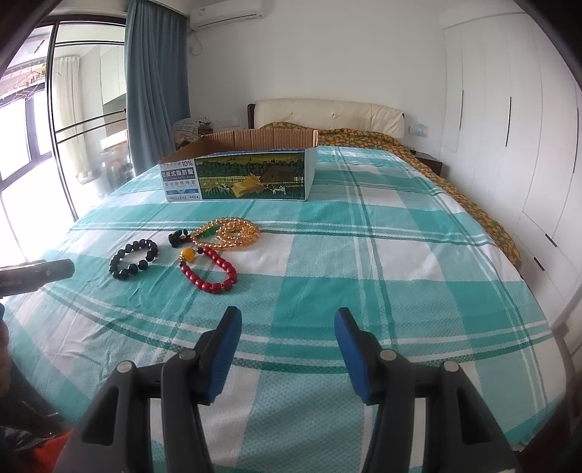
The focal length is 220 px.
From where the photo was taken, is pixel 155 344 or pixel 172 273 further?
pixel 172 273

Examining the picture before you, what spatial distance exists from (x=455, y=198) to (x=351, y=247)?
1.26 m

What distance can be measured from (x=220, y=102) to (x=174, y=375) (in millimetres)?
2817

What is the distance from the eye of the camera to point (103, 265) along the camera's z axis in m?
0.23

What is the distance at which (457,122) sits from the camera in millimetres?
1630

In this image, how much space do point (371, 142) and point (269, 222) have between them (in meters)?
2.08

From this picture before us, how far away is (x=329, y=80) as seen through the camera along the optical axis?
73.39 inches

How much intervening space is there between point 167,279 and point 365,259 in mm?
213

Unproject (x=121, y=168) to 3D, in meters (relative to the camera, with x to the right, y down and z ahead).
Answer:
(-1.793, -0.905, 1.818)

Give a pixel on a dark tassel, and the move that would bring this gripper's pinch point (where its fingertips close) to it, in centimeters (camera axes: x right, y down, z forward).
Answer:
[176, 238], offset (-14.1, -5.3, 13.1)

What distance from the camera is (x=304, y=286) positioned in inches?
8.01

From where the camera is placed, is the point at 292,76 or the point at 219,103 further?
the point at 219,103

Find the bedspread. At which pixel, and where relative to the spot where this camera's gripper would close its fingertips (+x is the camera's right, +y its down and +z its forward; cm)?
(400, 262), offset (12.4, -2.5, 9.4)

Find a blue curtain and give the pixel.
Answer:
[156,91]

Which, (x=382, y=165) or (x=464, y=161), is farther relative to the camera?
(x=464, y=161)

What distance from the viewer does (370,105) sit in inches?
74.93

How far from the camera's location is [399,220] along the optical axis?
296 mm

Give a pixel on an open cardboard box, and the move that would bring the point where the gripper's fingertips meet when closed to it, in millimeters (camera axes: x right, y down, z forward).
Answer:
(240, 171), offset (-74, -163, 203)

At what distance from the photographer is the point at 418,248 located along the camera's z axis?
0.794 ft

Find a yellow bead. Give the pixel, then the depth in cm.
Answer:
(188, 254), 23.1 cm

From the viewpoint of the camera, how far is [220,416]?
0.11 metres

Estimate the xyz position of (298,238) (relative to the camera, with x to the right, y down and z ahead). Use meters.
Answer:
(0.015, -0.015, 0.265)
